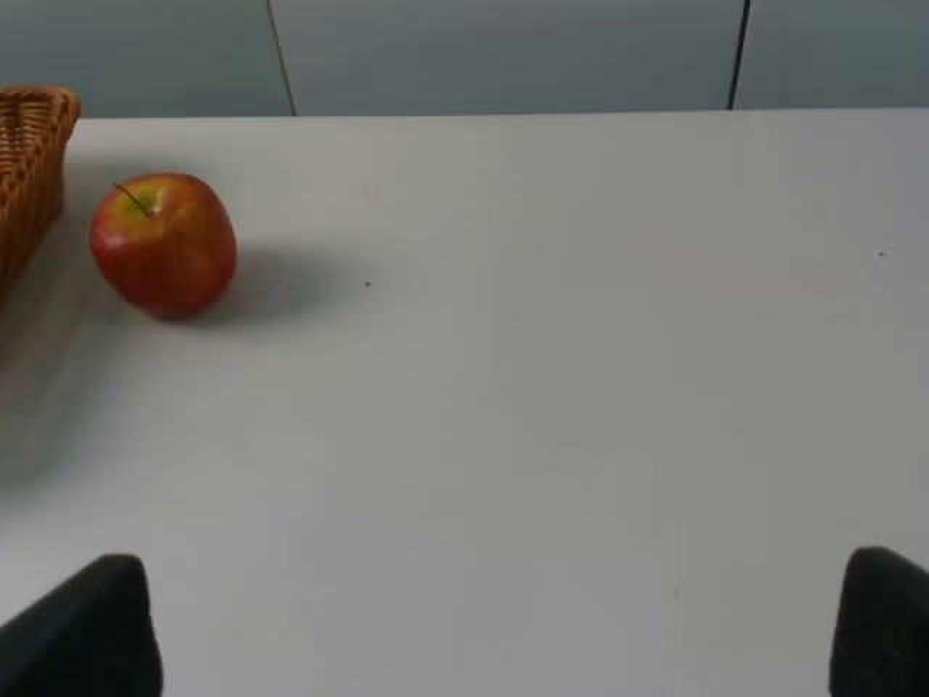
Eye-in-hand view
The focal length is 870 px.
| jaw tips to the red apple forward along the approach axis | 38 centimeters |
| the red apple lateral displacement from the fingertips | 17 centimeters to the left |
